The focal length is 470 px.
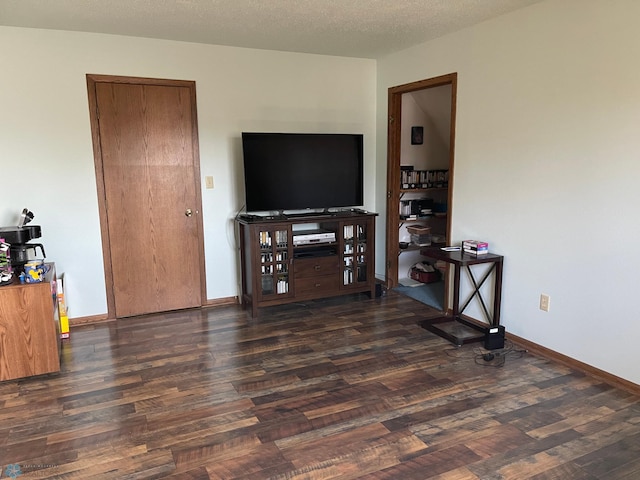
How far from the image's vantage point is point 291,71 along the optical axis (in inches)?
176

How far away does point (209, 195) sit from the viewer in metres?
4.29

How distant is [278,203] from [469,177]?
168 centimetres

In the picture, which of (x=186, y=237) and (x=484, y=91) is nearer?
(x=484, y=91)

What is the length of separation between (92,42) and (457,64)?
296 centimetres

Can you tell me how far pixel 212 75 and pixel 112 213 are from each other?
1495mm

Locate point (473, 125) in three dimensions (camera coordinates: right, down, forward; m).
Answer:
(1.23, -0.92, 3.73)

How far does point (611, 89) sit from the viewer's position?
273 centimetres

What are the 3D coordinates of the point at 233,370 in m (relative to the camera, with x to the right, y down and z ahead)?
(-0.57, 0.86, 3.07)

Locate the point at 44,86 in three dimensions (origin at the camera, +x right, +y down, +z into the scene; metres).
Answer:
(-2.15, -1.20, 3.64)

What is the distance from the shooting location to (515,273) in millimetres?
3490

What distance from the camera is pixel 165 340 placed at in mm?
3607

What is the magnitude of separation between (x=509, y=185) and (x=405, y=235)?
6.00 feet

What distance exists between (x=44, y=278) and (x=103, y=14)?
1.85 m

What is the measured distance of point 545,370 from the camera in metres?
3.03

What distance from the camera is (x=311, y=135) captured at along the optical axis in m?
4.29

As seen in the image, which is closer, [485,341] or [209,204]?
[485,341]

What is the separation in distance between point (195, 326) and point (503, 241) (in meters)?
2.57

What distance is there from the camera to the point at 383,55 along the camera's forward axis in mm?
4648

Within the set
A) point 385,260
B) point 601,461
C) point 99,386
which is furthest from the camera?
point 385,260

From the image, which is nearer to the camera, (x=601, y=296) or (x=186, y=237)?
(x=601, y=296)

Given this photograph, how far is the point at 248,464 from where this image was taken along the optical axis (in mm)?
2113

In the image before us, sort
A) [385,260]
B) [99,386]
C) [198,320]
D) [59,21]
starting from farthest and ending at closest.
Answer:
[385,260] → [198,320] → [59,21] → [99,386]
